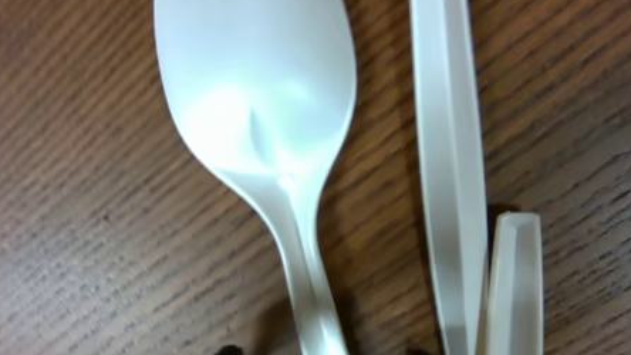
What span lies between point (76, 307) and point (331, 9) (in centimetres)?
8.7

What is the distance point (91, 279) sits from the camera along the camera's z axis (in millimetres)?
104

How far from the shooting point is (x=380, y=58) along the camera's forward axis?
0.089 meters

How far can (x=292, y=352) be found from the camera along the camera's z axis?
99 mm

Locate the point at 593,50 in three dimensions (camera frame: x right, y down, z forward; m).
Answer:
(0.051, -0.023, 0.083)

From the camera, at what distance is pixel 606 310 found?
0.291ft

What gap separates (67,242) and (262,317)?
0.047 metres

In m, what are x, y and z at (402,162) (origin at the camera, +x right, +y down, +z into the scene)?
(0.017, -0.003, 0.091)

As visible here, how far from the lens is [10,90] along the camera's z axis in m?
0.101

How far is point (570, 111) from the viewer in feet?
0.280

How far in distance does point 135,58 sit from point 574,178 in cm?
9.0

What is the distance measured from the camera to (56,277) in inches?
4.14

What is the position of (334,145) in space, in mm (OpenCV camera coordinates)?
(4, -6, 90)

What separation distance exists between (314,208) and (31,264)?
0.222 ft

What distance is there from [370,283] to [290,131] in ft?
0.115

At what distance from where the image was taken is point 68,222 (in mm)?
103

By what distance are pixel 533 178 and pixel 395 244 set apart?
29mm

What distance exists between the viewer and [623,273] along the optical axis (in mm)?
87
